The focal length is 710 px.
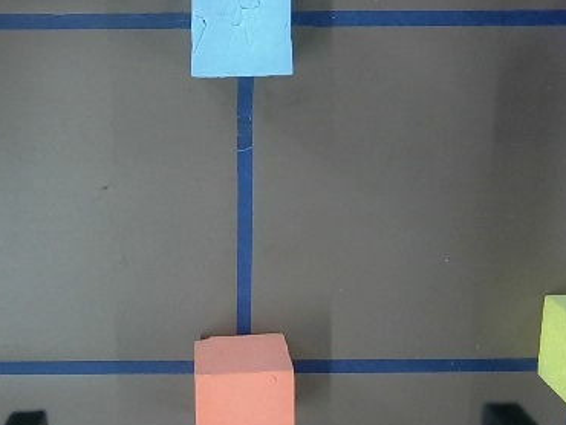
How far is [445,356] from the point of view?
0.520 m

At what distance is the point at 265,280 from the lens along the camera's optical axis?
493mm

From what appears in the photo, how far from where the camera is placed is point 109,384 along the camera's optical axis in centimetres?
50.1

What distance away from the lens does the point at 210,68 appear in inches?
15.59

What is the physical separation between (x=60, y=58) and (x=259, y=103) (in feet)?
0.432

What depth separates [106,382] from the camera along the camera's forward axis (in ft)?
1.641

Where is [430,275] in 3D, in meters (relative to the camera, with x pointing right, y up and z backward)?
(0.100, -0.043, -0.504)

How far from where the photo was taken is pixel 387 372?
51.9 cm

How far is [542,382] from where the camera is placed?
532 millimetres

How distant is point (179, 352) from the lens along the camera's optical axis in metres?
0.500

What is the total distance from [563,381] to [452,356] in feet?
0.232

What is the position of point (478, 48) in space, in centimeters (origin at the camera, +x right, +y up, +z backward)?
(12.5, 10.6, -46.7)

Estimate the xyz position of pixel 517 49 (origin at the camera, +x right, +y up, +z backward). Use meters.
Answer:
(0.150, 0.105, -0.470)

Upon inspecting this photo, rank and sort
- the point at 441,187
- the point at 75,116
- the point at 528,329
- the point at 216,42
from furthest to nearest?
the point at 528,329
the point at 441,187
the point at 75,116
the point at 216,42

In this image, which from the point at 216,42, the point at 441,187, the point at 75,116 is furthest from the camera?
the point at 441,187

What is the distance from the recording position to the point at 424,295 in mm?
507

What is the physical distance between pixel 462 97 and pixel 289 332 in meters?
0.197

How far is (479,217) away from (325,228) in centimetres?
10.4

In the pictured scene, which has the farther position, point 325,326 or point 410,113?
point 325,326

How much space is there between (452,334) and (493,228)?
3.13 inches

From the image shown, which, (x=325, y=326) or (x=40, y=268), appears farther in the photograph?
(x=325, y=326)

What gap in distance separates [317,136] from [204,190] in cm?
8.3

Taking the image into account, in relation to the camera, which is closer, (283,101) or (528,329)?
(283,101)
